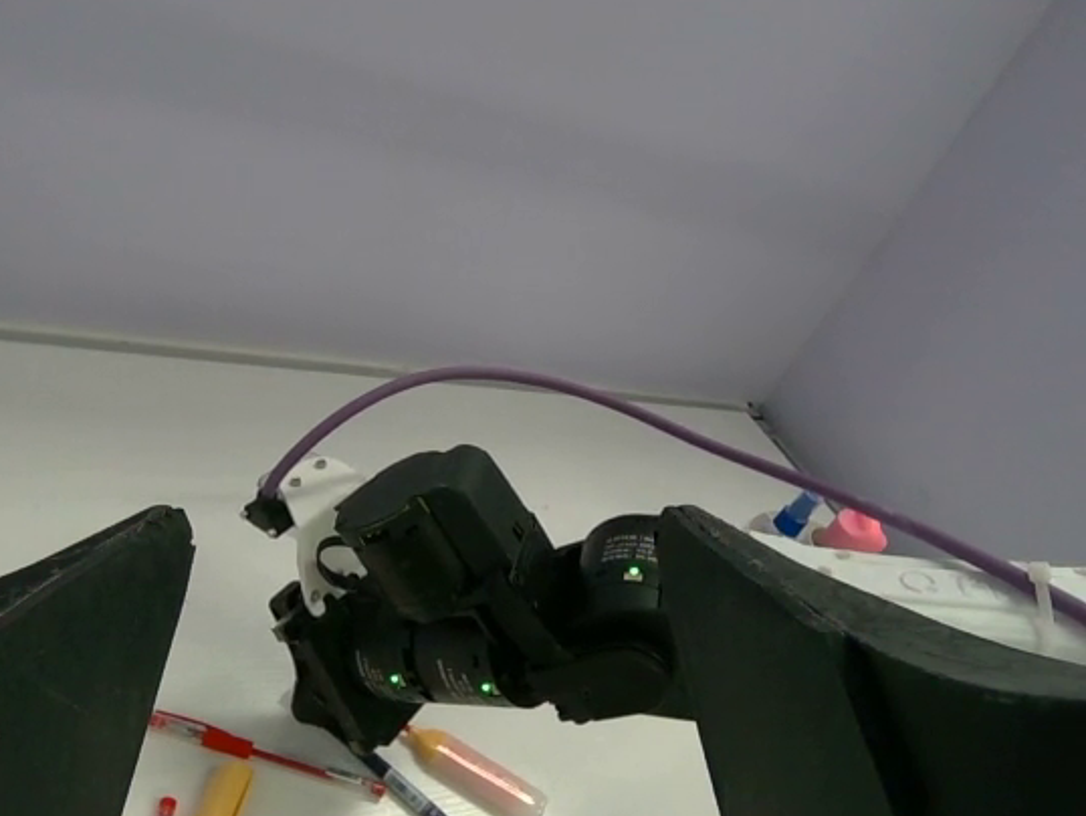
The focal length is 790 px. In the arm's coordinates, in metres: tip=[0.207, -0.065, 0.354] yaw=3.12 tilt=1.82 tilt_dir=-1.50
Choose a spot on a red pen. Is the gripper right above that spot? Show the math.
Red pen: at (170, 724)
Going straight down, the gripper lands: below the image
Gap right in the image ≈ -0.048 m
Gap up in the image ≈ 0.161 m
Image right, in the arm's axes = (cos(yaw), sin(yaw)) = (cos(3.12), sin(3.12)) = (-1.000, 0.022)
Image up, in the arm's axes = (-sin(yaw), cos(yaw)) = (-0.022, -1.000)
Move = gap right × image right + gap up × image up = -0.048 × (-1.000, 0.022) + 0.161 × (-0.022, -1.000) = (0.044, -0.162) m
Target = tip + move = (0.207, -0.065) + (0.044, -0.162) = (0.251, -0.227) m
Length of the move = √(0.044² + (-0.162)²) = 0.168 m
Lined up (within 0.02 m)? 0.168 ≥ 0.02, so no
